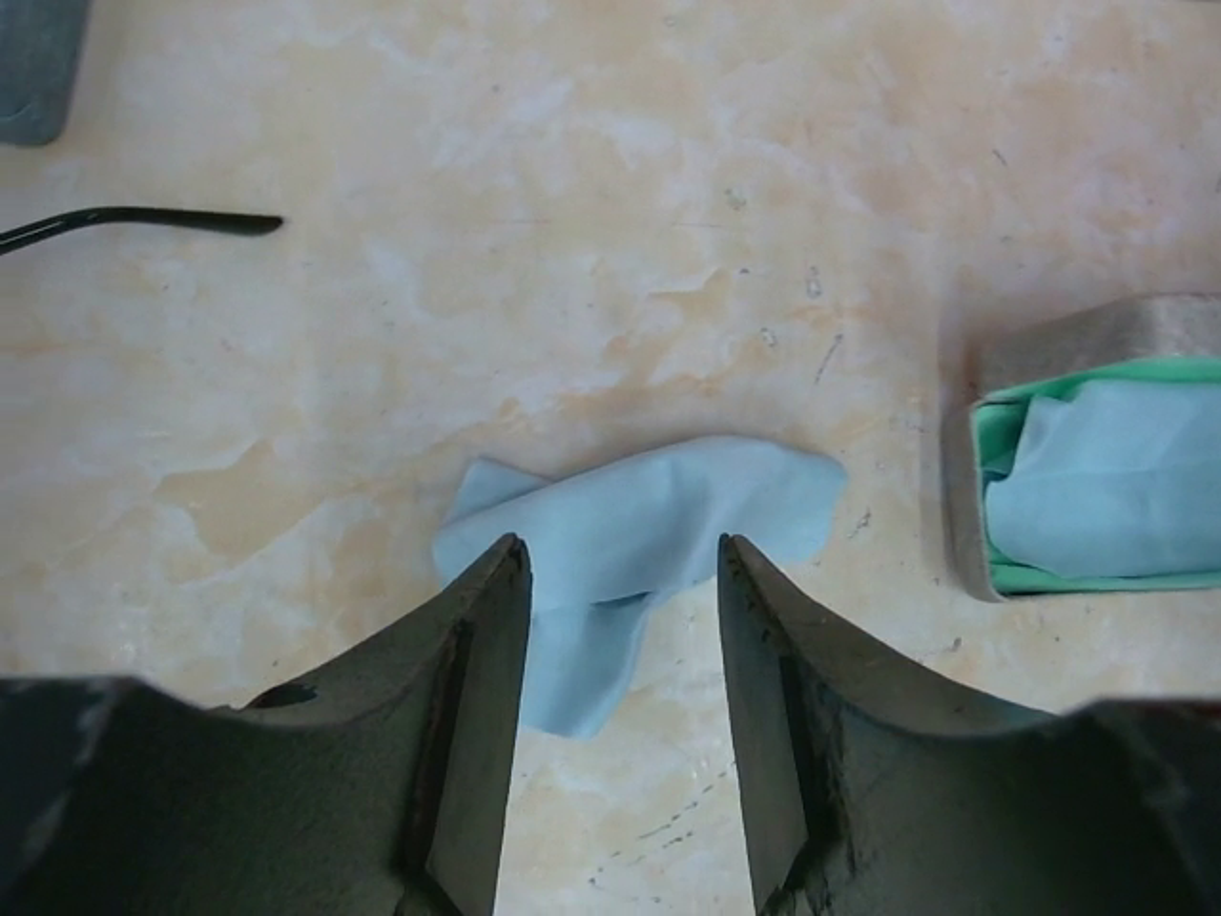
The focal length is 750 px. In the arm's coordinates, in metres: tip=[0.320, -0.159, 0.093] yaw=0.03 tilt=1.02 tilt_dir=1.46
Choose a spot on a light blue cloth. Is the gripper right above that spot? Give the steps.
Light blue cloth: pixel (624, 533)
Where the gripper would land: (576, 555)
Offset right in the picture ≈ 0.013 m
Offset up in the picture ≈ 0.006 m
Picture right, in the arm's axes = (cos(yaw), sin(yaw)) = (cos(0.03), sin(0.03)) = (1.000, 0.030)
Picture up, in the arm's axes = (-sin(yaw), cos(yaw)) = (-0.030, 1.000)
Move = offset right × picture right + offset up × picture up = 0.013 × (1.000, 0.030) + 0.006 × (-0.030, 1.000) = (0.013, 0.006) m
New position = tip + move = (0.320, -0.159) + (0.013, 0.006) = (0.333, -0.153) m
Length of the move = √(0.013² + 0.006²) = 0.014 m
Lined up (within 0.02 m)? 0.014 < 0.02, so yes
